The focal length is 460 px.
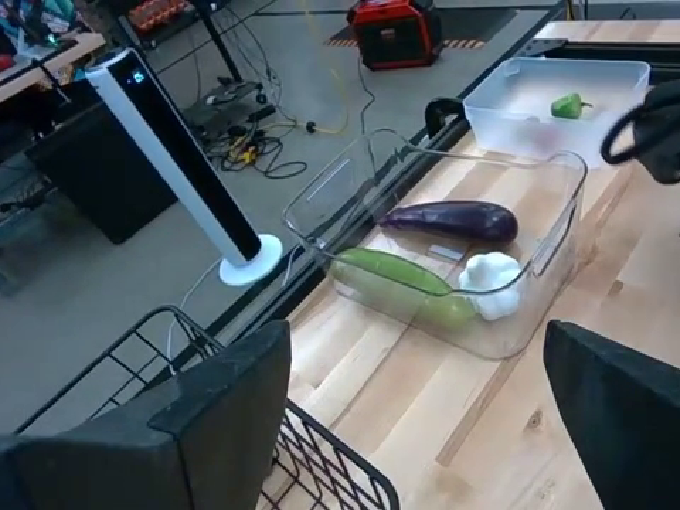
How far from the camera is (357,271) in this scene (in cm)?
46.2

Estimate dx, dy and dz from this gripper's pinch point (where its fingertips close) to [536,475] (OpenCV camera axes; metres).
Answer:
(0.119, 0.136, 0.202)

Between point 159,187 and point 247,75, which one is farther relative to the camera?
point 247,75

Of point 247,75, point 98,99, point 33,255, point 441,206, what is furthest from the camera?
point 247,75

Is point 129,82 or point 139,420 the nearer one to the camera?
point 139,420

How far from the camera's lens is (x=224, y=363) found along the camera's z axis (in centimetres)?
8.3

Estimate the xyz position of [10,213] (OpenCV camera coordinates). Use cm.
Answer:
(-187.7, -23.8, 276.7)

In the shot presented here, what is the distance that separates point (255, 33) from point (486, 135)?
440.7cm

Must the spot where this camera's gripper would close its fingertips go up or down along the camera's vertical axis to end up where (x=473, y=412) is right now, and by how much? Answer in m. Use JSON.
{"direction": "down", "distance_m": 0.107}

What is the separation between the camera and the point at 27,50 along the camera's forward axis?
2.501 metres

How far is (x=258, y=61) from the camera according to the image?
11.799 feet

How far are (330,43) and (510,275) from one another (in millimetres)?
3645

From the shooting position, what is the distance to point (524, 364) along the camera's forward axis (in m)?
0.370

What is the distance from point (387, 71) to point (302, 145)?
0.798m

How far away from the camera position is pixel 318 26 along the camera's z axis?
402.4cm

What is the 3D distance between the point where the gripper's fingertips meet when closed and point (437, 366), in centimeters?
31.2

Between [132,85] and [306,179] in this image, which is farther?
[306,179]

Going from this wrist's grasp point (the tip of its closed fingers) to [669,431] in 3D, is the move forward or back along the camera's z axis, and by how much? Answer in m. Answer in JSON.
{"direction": "back", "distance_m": 0.045}

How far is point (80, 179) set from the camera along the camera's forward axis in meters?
2.402

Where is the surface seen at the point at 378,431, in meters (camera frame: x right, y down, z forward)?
(0.033, 0.147, 0.380)

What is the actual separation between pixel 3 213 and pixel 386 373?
10.066 feet

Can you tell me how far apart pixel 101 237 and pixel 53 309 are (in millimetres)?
517

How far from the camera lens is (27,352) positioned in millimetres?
2212

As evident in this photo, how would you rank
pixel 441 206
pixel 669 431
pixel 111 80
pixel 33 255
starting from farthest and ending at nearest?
pixel 33 255 → pixel 111 80 → pixel 441 206 → pixel 669 431

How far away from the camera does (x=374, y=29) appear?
2.743m

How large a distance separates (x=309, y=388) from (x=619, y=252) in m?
0.319

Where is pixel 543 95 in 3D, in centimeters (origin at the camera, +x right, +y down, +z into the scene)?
(28.1, -22.0, 61.2)
